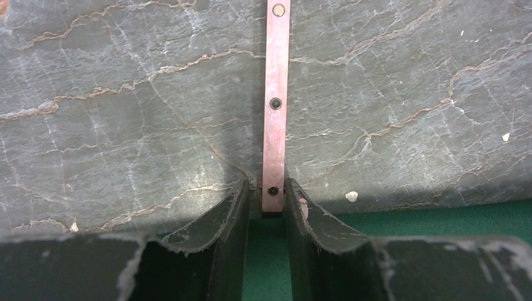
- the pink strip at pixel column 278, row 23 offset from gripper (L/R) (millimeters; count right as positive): +6
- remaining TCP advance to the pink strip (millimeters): 61
